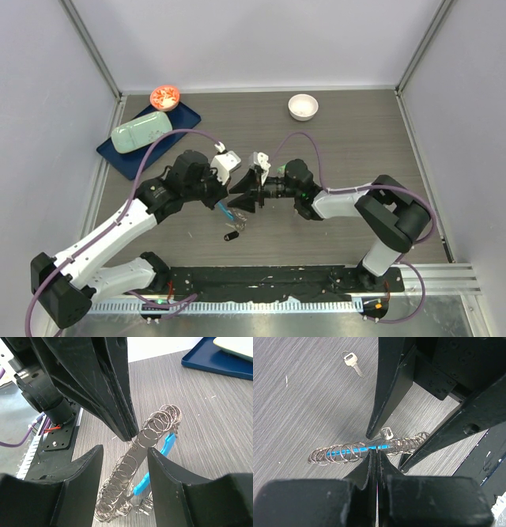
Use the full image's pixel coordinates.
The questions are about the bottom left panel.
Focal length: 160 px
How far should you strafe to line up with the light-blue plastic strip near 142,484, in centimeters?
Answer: Compared with the fingertips, the light-blue plastic strip near 142,484 sits off to the side by 2.5 cm right.
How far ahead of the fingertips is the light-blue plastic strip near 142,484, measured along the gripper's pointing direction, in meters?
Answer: The gripper's remaining advance to be level with the light-blue plastic strip near 142,484 is 0.007 m.
